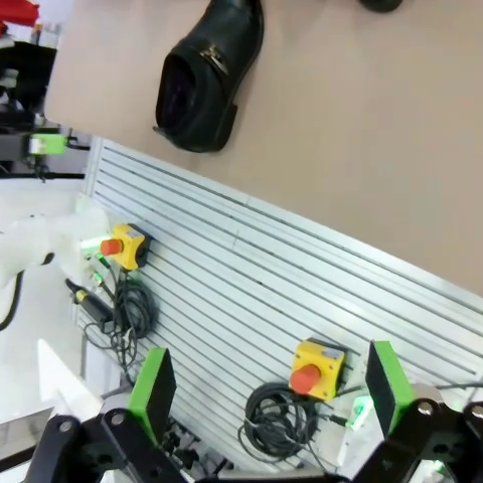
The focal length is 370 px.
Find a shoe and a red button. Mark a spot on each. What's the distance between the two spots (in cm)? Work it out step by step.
Shoe: pixel (205, 69), depth ≈ 40.4 cm
Red button: pixel (306, 377), depth ≈ 51.9 cm
Offset in the image plane ≈ 43.1 cm
Depth offset = 51.9 - 40.4 = 11.5 cm
Total distance = √(offset in the image plane² + depth offset²) = √(43.1² + 11.5²) = 44.6 cm
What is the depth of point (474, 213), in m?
0.342
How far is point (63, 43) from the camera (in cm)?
70.9
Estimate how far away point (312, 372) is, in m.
0.530
